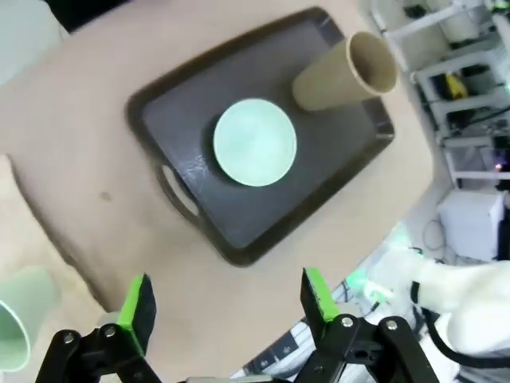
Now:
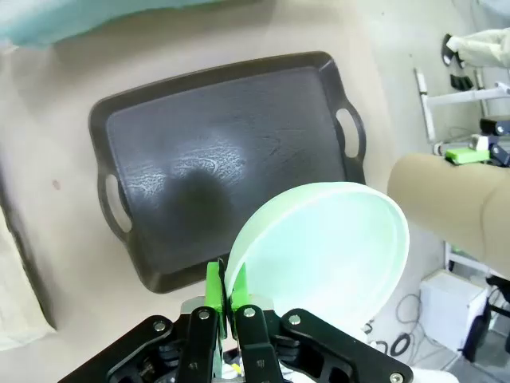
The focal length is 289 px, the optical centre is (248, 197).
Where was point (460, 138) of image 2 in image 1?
[431, 62]
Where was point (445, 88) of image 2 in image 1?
[402, 20]
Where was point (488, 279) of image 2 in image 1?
[497, 186]
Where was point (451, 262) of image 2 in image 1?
[458, 179]
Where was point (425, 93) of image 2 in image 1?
[386, 30]
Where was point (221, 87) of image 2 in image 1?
[239, 57]
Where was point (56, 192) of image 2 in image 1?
[108, 203]
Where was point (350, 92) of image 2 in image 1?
[345, 36]
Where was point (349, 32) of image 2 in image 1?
out of view
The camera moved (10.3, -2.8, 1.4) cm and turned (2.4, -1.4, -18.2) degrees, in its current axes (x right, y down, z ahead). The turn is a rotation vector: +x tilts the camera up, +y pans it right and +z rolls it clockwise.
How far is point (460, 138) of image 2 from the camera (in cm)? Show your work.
In image 1: (431, 62)
Lens distortion: too large to triangulate
Estimated depth ≈ 179.5 cm
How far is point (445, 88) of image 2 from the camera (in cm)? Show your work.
In image 1: (402, 20)
Lens distortion: too large to triangulate
Estimated depth ≈ 171.9 cm
